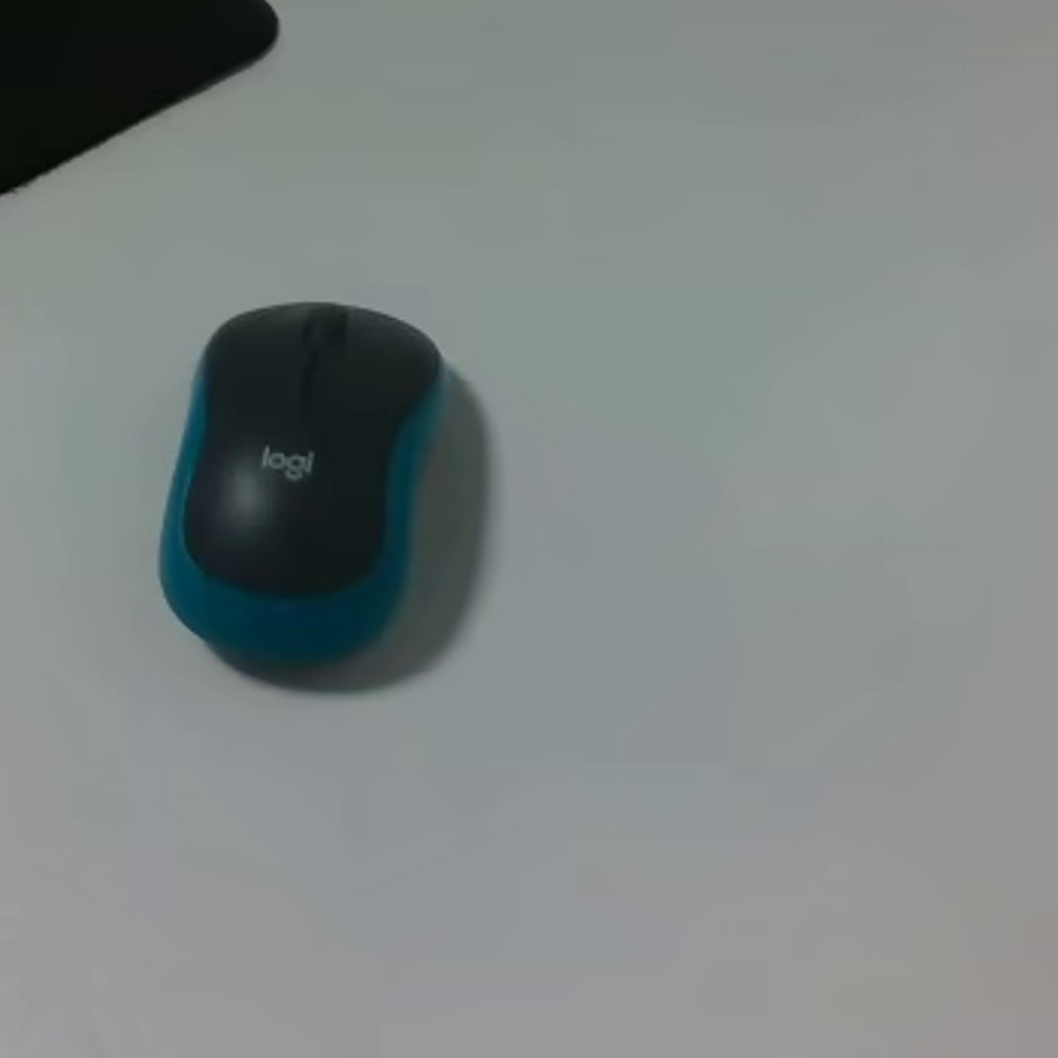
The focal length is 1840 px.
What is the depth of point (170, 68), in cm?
52.3
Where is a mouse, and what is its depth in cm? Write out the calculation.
Location: (315, 394)
Edge pixels: (179, 460), (413, 508)
Size in pixels = sqrt((413 - 179)^2 + (508 - 460)^2) = 239 px
Physical size ≈ 5.2 cm
Distance from the camera = focal length * physical size / size in pixels = 1840 * 5.2 / 239 = 40.0 cm
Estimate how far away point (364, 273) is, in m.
0.476
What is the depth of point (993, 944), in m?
0.367
